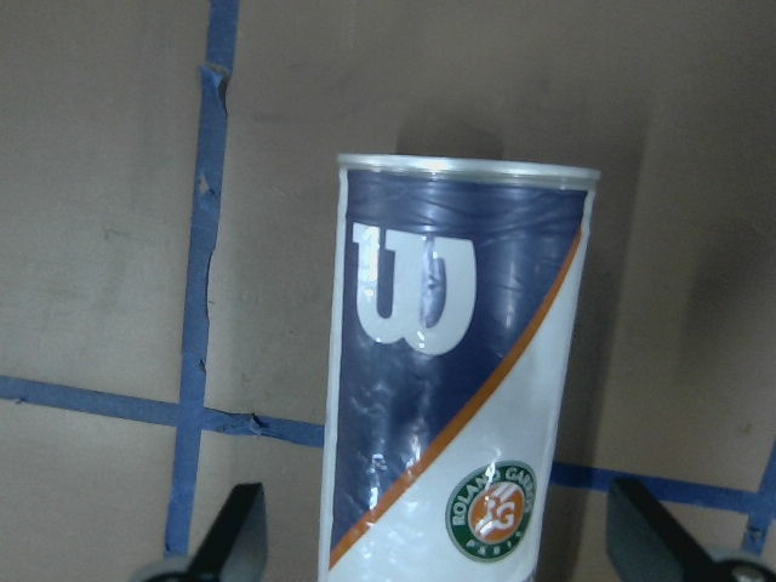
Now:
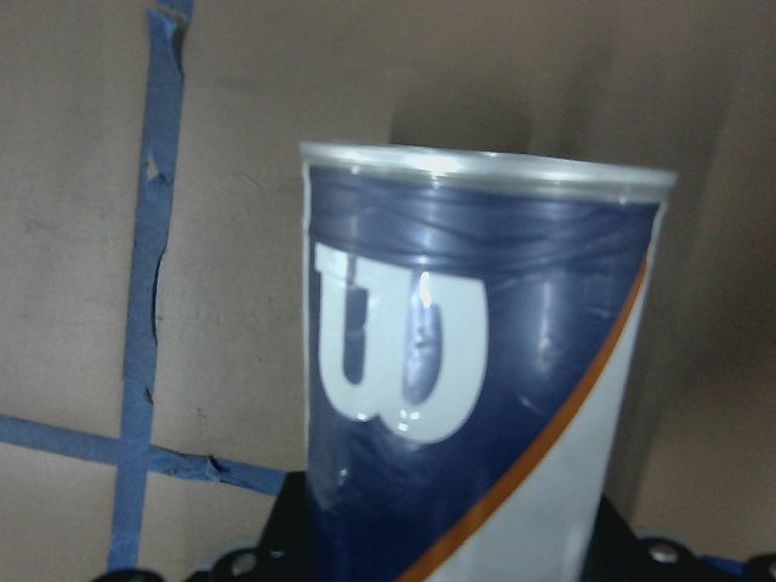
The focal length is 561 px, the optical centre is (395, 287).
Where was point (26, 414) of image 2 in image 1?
[102, 387]
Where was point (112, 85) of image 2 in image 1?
[173, 123]
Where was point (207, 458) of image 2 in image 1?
[251, 416]
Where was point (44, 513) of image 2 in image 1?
[116, 471]
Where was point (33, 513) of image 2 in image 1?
[107, 471]
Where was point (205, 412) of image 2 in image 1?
[248, 377]
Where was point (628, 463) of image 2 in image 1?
[587, 402]
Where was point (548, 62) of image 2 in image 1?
[501, 91]
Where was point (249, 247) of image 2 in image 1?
[280, 242]
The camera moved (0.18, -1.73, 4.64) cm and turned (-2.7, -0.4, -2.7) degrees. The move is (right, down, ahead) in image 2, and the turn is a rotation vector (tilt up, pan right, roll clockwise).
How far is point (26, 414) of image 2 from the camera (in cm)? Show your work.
Match in image 1: (102, 387)
Lens distortion: small
Without the rotation = (102, 387) rotated by (2.7, 0.4, 2.7) degrees = (105, 346)
Disparity in x = 105 − 26 = 79 px
Pixels from centre = 105 − 395 = -290 px
Depth = (focal length × move right − pixels from centre × move ahead) / disparity = (561 × 0.18 − (-290) × 4.64) / 79 = (100.98 − (-1345.6)) / 79 = 1446.58 / 79 = 18.3 cm
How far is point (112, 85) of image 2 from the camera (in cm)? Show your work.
Match in image 1: (173, 123)
Lens distortion: small
Without the rotation = (173, 123) rotated by (2.7, 0.4, 2.7) degrees = (183, 84)
Disparity in x = 183 − 112 = 71 px
Pixels from centre = 183 − 395 = -212 px
Depth = (focal length × move right − pixels from centre × move ahead) / disparity = (561 × 0.18 − (-212) × 4.64) / 71 = (100.98 − (-983.68)) / 71 = 1084.66 / 71 = 15.3 cm
